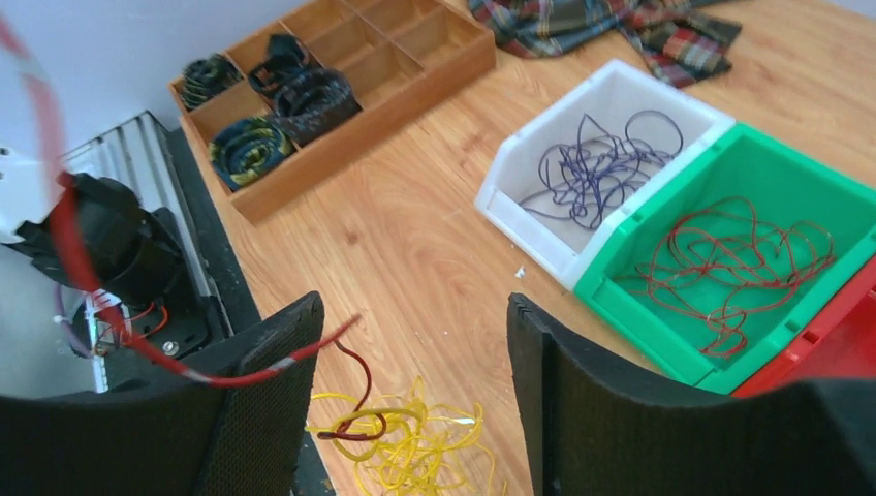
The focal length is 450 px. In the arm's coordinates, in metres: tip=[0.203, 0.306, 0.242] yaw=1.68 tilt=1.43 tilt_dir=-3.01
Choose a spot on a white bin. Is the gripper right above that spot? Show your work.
White bin: pixel (619, 92)
Where the gripper would land: (476, 427)
Offset right in the image: about 0.152 m
Offset up in the image: about 0.272 m
Image right, in the arm's axes = (cos(yaw), sin(yaw)) = (cos(1.68), sin(1.68)) = (-0.109, 0.994)
Image up, in the arm's axes = (-sin(yaw), cos(yaw)) = (-0.994, -0.109)
Move = offset right * image right + offset up * image up = 0.152 * (-0.109, 0.994) + 0.272 * (-0.994, -0.109) = (-0.287, 0.121) m
New position = tip + move = (0.203, 0.306) + (-0.287, 0.121) = (-0.084, 0.427) m
Length of the move = sqrt((-0.287)^2 + 0.121^2) = 0.311 m
Lined up (within 0.02 m)? 0.311 >= 0.02, so no
